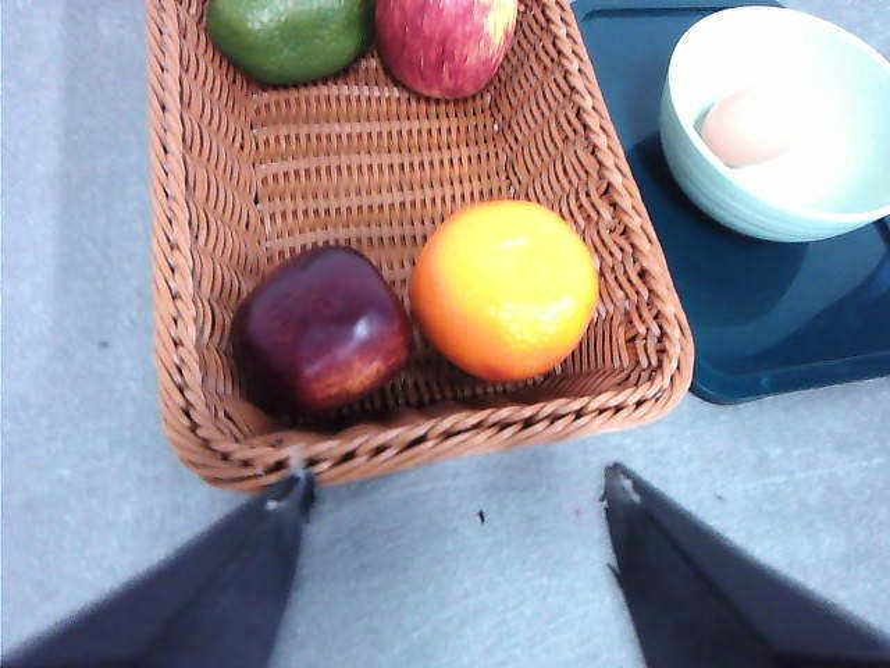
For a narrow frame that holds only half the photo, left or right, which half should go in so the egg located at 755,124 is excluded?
Left
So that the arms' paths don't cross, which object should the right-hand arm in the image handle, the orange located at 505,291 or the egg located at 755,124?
The egg
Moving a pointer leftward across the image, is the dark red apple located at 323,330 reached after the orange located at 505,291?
Yes
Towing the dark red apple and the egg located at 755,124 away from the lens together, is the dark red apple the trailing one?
Yes
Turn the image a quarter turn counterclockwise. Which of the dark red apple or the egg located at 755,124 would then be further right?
The dark red apple
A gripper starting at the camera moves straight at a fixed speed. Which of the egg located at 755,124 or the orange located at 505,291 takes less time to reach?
The orange
